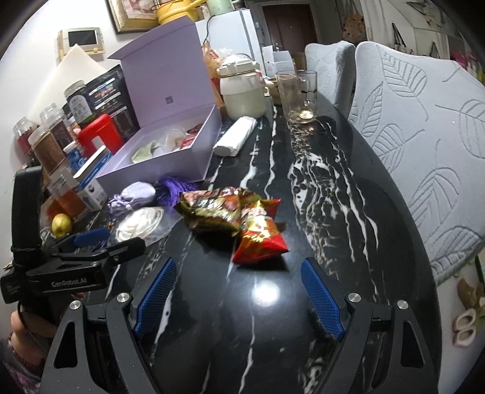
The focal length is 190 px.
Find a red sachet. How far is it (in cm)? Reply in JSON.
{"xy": [261, 241], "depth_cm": 14.7}
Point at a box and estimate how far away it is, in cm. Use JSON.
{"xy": [164, 66], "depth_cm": 32.1}
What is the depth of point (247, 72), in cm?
31.7
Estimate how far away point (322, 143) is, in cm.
28.0
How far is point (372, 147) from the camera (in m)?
0.290
